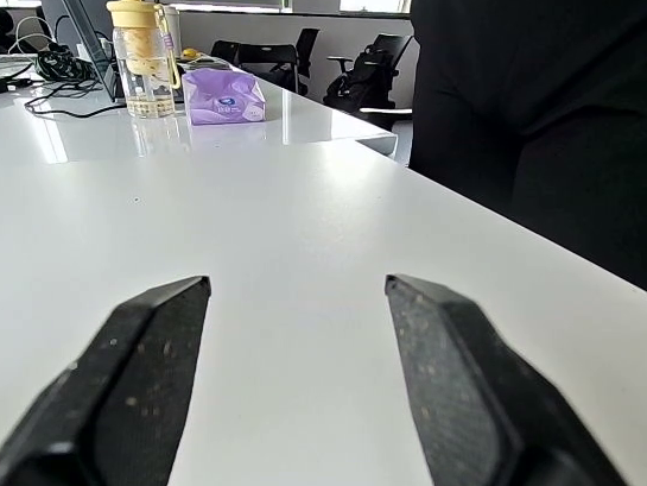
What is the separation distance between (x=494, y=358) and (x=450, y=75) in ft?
1.537

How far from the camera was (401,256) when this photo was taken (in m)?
0.256

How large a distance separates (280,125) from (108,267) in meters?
0.422

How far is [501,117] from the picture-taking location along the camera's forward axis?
42.4 cm

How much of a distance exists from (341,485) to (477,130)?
444mm

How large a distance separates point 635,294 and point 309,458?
225 millimetres

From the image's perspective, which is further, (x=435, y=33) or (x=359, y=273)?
(x=435, y=33)

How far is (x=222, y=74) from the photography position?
1.895ft

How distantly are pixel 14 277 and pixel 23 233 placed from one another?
0.060 m

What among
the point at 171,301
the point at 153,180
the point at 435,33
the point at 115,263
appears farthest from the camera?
the point at 435,33

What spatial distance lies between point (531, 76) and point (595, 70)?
53 mm

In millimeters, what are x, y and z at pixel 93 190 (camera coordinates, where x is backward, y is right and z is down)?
(-325, -211, -48)

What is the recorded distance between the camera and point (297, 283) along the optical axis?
0.221 meters

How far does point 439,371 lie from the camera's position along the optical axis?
0.223ft

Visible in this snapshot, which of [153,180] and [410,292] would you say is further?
[153,180]

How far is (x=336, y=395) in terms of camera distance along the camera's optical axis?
152 millimetres

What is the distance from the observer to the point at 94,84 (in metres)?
0.852

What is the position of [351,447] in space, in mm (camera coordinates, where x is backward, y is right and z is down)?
(-133, 11, 77)

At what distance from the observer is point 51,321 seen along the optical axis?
0.589 ft

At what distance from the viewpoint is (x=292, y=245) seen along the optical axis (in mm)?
261

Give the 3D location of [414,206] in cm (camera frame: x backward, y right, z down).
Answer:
(-33.1, 8.2, -3.3)

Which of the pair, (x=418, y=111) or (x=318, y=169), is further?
(x=418, y=111)

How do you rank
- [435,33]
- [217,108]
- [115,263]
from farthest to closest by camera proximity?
[217,108], [435,33], [115,263]
